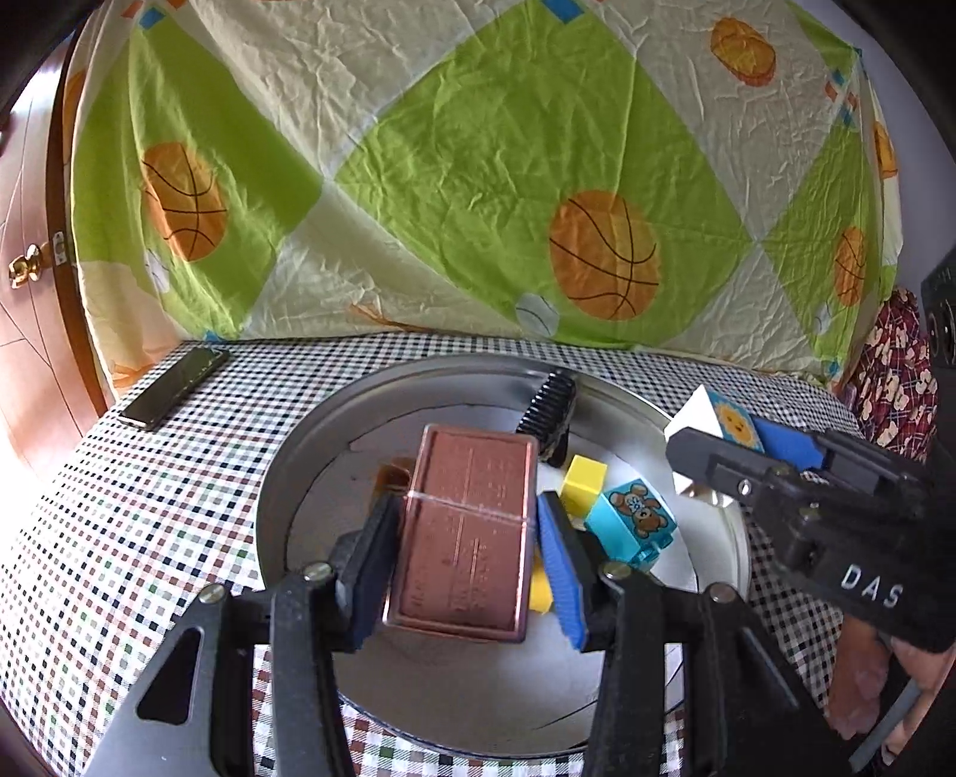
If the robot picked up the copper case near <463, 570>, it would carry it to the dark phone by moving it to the left in the frame.
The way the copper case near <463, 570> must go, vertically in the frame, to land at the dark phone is up.
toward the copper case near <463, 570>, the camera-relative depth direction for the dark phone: closer
